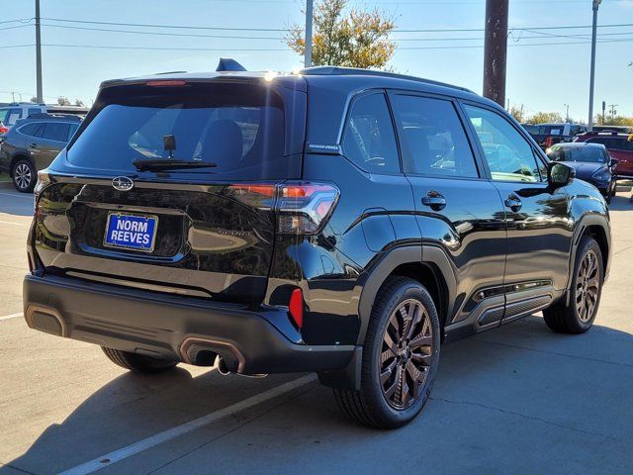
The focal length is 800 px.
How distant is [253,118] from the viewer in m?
3.85

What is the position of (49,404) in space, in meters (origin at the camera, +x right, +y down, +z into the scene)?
(-1.50, 0.94, 4.52)

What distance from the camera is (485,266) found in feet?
16.3

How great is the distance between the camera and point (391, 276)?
4215mm

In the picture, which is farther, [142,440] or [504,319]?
[504,319]

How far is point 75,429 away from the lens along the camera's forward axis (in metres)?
4.15

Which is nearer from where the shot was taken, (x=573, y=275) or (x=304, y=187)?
(x=304, y=187)

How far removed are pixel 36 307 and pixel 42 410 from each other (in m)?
0.66

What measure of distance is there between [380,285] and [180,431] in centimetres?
129

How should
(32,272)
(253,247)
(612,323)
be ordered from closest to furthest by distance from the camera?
(253,247) < (32,272) < (612,323)

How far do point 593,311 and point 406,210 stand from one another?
3.17 meters

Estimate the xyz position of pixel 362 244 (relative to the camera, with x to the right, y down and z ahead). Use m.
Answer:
(0.22, 0.04, 3.87)

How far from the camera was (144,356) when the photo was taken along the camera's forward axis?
4996mm

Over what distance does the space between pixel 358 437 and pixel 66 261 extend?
176 centimetres

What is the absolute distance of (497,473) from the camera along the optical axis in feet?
12.3

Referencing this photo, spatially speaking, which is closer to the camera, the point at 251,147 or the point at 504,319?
the point at 251,147

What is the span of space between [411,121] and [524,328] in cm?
288

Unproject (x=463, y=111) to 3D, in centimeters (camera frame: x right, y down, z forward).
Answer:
(94, -81, 512)

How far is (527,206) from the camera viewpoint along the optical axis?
546 centimetres

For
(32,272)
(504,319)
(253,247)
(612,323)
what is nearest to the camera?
(253,247)

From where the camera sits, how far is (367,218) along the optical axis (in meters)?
3.93

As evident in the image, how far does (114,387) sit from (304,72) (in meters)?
2.23

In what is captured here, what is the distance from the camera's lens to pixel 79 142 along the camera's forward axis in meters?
4.39
